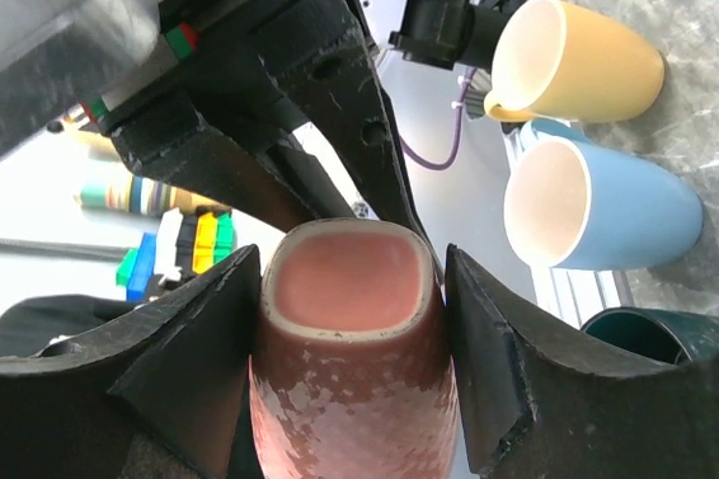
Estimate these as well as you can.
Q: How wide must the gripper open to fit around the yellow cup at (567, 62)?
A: 0.08 metres
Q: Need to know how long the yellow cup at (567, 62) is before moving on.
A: 0.12 metres
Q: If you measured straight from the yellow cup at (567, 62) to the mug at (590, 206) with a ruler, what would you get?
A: 0.10 metres
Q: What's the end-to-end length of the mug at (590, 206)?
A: 0.12 metres
